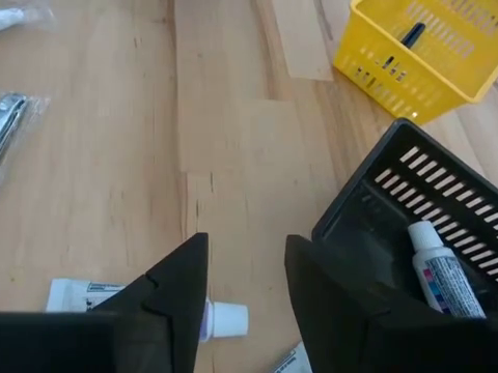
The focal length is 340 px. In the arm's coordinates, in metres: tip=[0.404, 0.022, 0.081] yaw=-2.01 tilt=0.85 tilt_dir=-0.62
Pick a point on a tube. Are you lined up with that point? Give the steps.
Tube: pixel (442, 271)
Where the gripper would land if lowered straight down: (209, 293)
Offset right in the image ≈ 0.141 m
Offset up in the image ≈ 0.013 m
Image right, in the arm's axes = (cos(yaw), sin(yaw)) = (cos(-2.01), sin(-2.01)) = (-0.425, -0.905)
Image up, in the arm's axes = (-sin(yaw), cos(yaw)) = (0.905, -0.425)
Move = offset right · image right + offset up · image up = 0.141 · (-0.425, -0.905) + 0.013 · (0.905, -0.425) = (-0.048, -0.133) m
New position = tip + move = (0.404, 0.022) + (-0.048, -0.133) = (0.356, -0.111) m
Distance to move = √((-0.048)² + (-0.133)²) = 0.141 m
Lined up (within 0.02 m)? 0.141 ≥ 0.02, so no
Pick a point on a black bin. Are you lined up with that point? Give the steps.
Black bin: pixel (474, 238)
Where the gripper would land if lowered straight down: (209, 293)
Offset right in the image ≈ 0.174 m
Offset up in the image ≈ 0.036 m
Image right, in the arm's axes = (cos(yaw), sin(yaw)) = (cos(-2.01), sin(-2.01)) = (-0.425, -0.905)
Image up, in the arm's axes = (-sin(yaw), cos(yaw)) = (0.905, -0.425)
Move = offset right · image right + offset up · image up = 0.174 · (-0.425, -0.905) + 0.036 · (0.905, -0.425) = (-0.041, -0.173) m
New position = tip + move = (0.404, 0.022) + (-0.041, -0.173) = (0.363, -0.151) m
Distance to move = √((-0.041)² + (-0.173)²) = 0.178 m
Lined up (within 0.02 m)? 0.178 ≥ 0.02, so no
